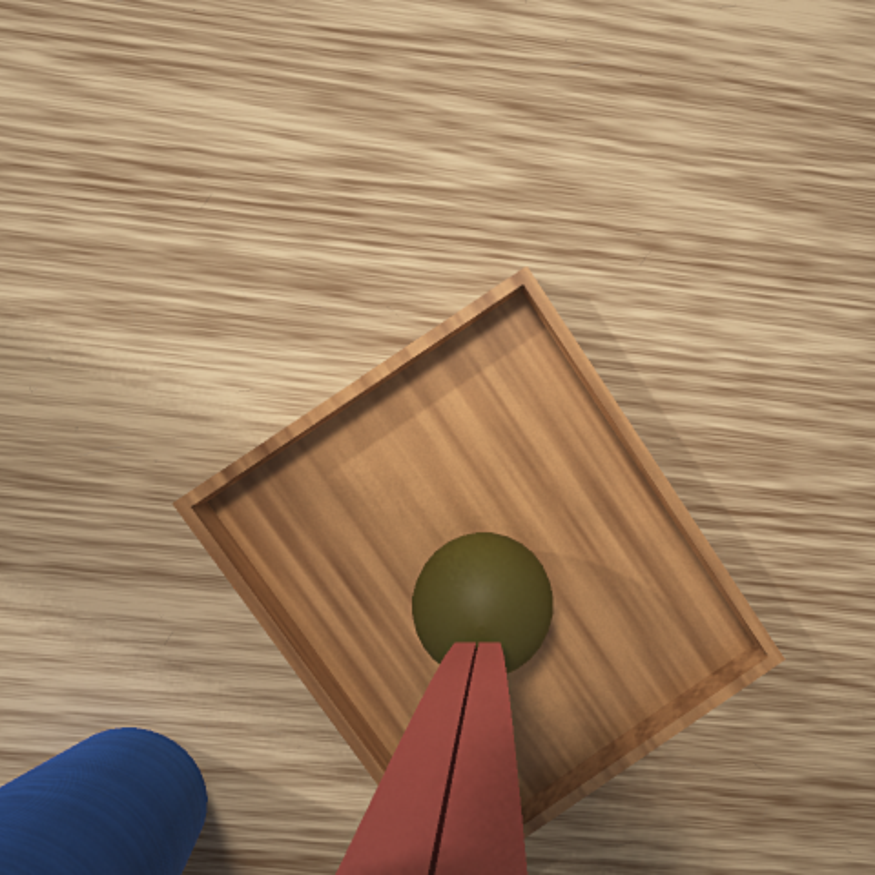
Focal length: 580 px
**How much further along its pointing direction must the tool tip go to reach the level of the tray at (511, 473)?
(A) 54 mm
(B) 26 mm**
A

**Distance and direction, both horizontal and vertical, from the gripper's aim to the tray?
(A) right: 9 mm and down: 50 mm
(B) right: 9 mm and up: 50 mm**
B

**Is the ball less than 40 mm from the gripper's fingertips?
(A) Yes
(B) No**
A

